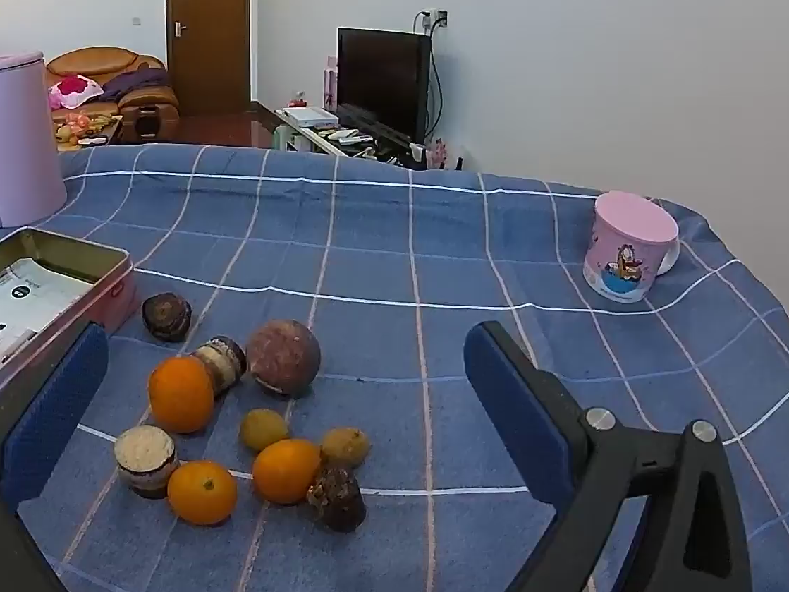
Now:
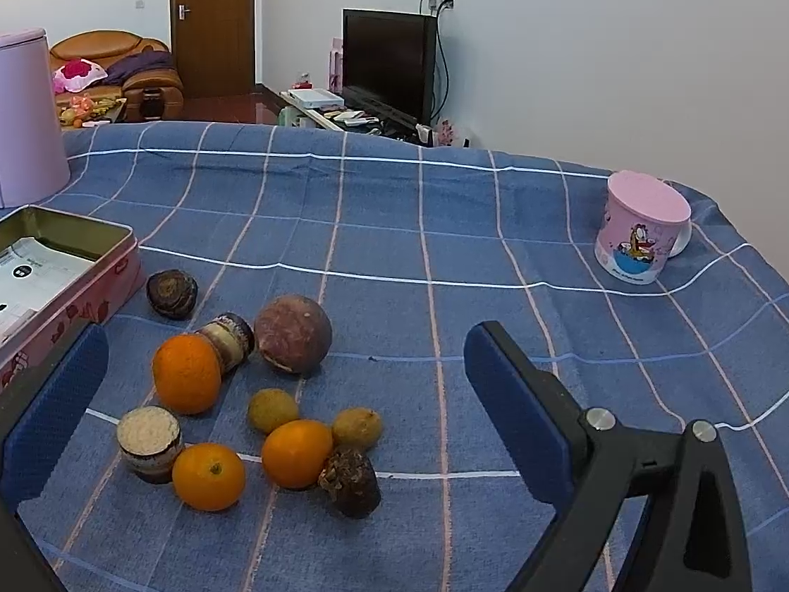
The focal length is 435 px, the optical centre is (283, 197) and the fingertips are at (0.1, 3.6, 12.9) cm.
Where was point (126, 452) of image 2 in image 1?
[123, 469]
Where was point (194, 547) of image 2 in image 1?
[188, 559]
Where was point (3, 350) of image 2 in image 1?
[4, 370]
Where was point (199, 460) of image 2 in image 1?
[193, 477]
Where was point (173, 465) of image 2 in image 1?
[168, 481]
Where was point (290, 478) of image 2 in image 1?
[280, 493]
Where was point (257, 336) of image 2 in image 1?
[248, 359]
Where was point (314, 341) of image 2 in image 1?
[303, 364]
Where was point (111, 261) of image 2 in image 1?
[108, 284]
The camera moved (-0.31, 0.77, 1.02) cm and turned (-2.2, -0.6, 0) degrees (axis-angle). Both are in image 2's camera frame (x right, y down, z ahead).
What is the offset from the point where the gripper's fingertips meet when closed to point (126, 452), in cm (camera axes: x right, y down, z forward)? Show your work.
Same point in image 1: (123, 469)
Lens distortion: too large to triangulate
Depth by eye: about 17.8 cm
Right of the camera: about -7.8 cm
Down from the camera: about 12.6 cm
Offset = (right, down, depth) - fingertips = (-7.8, 12.6, 17.8) - (0.1, 3.6, 12.9) = (-7.9, 9.0, 4.9) cm
If I closed now, would that point be between the fingertips? no
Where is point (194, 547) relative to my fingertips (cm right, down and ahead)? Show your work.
Same point in image 1: (188, 559)
Lens distortion: too large to triangulate
Depth by eye: about 15.2 cm
Right of the camera: about -4.2 cm
Down from the camera: about 16.5 cm
Offset = (right, down, depth) - fingertips = (-4.2, 16.5, 15.2) - (0.1, 3.6, 12.9) = (-4.3, 12.9, 2.3) cm
If I closed now, would that point be between the fingertips? no
